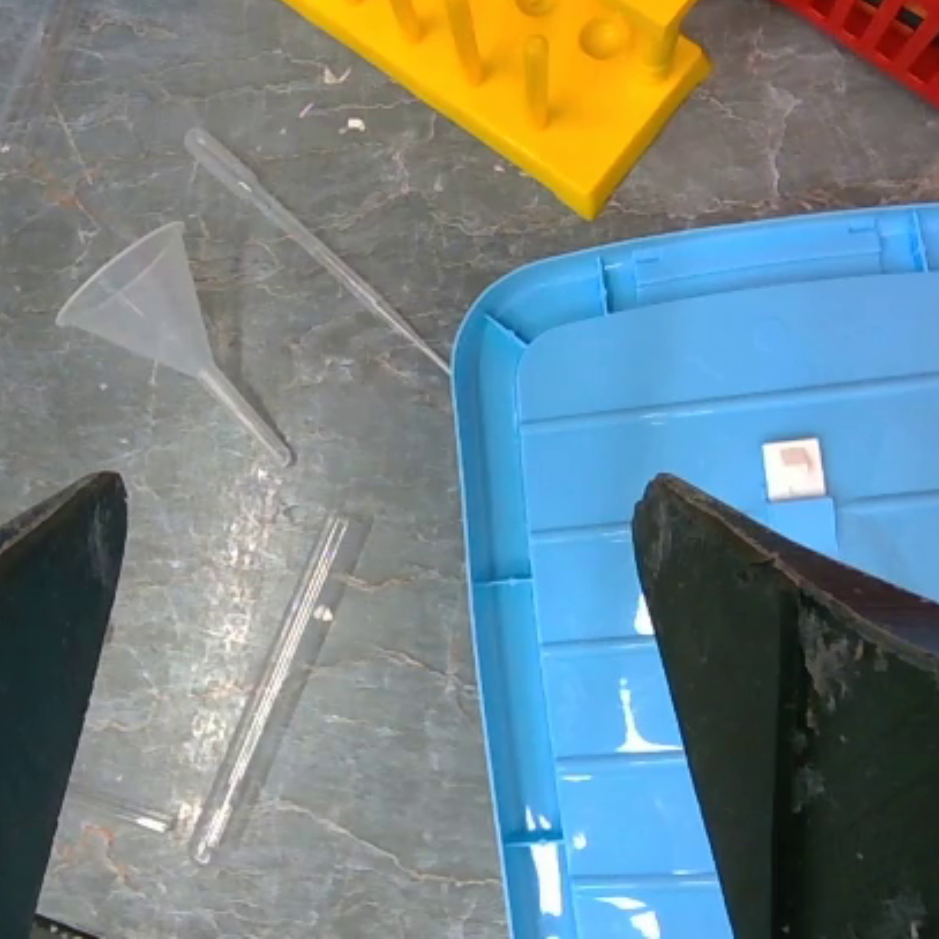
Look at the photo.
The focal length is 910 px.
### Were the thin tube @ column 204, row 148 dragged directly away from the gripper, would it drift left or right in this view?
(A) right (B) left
(B)

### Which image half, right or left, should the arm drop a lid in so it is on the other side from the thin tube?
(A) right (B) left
(A)

